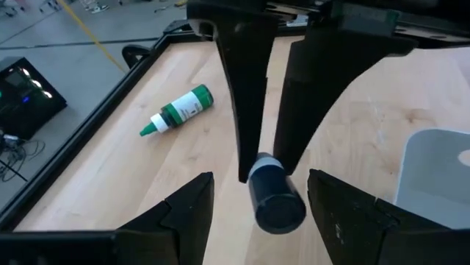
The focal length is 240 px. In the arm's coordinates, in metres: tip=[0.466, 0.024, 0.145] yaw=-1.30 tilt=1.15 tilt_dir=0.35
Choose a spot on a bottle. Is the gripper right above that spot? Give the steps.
Bottle: at (196, 101)
Spot straight below the gripper: (259, 176)
Offset right in the picture ≈ -0.091 m
Offset up in the picture ≈ 0.222 m
Picture right, in the arm's axes = (cos(yaw), sin(yaw)) = (cos(-1.30), sin(-1.30)) = (0.267, -0.964)
Picture up, in the arm's axes = (-sin(yaw), cos(yaw)) = (0.964, 0.267)
Move = offset right × picture right + offset up × picture up = -0.091 × (0.267, -0.964) + 0.222 × (0.964, 0.267) = (0.190, 0.147) m
New position = tip + move = (0.466, 0.024) + (0.190, 0.147) = (0.656, 0.171) m
Length of the move = √(0.190² + 0.147²) = 0.240 m
Lined up (within 0.02 m)? 0.240 ≥ 0.02, so no
